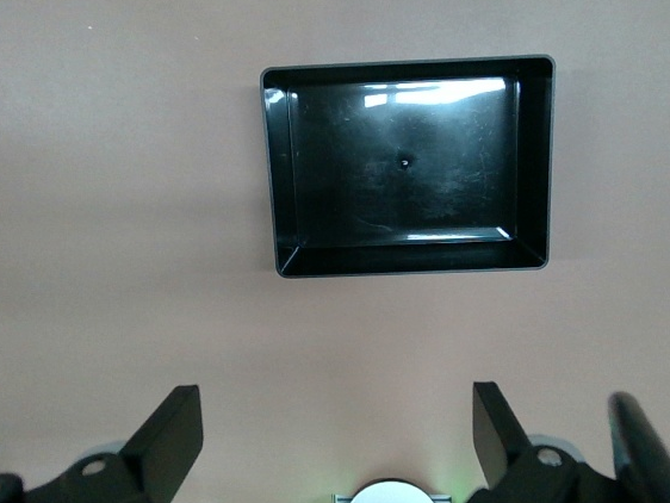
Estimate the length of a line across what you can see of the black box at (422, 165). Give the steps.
True size ~ 33.4 cm
Endpoints: (269, 172), (550, 161)
Size in pixels = sqrt((550 - 269)**2 + (172 - 161)**2) = 281 px
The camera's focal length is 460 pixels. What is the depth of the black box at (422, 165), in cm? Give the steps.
Depth = focal length * true size / size in pixels = 460 * 33.4 / 281 = 54.7 cm
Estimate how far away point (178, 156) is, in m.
0.62
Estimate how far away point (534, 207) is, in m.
0.57
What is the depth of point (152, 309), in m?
0.67
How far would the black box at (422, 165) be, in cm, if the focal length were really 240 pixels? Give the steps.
Depth = focal length * true size / size in pixels = 240 * 33.4 / 281 = 28.5 cm
